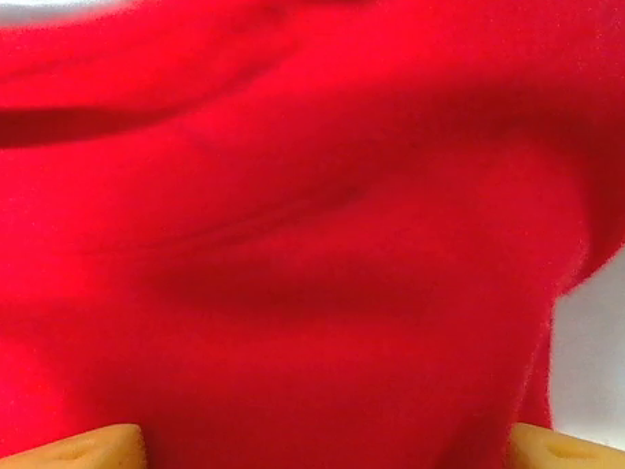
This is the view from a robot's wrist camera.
* **lens-to-pixel 605,238 distance:** 0.114 metres.
* **depth reading for pixel 170,107:** 0.113 metres.
* **pixel 594,324 to pixel 555,171 dist:** 0.038 metres.
* **estimated depth of pixel 503,250:** 0.101 metres.
* **pixel 555,171 camera depth:** 0.108 metres.
* **estimated depth of pixel 338,250:** 0.103 metres.
* **range pixel 620,376 to pixel 503,250:** 0.046 metres.
* **sensor-to-pixel 594,324 distance:** 0.119 metres.
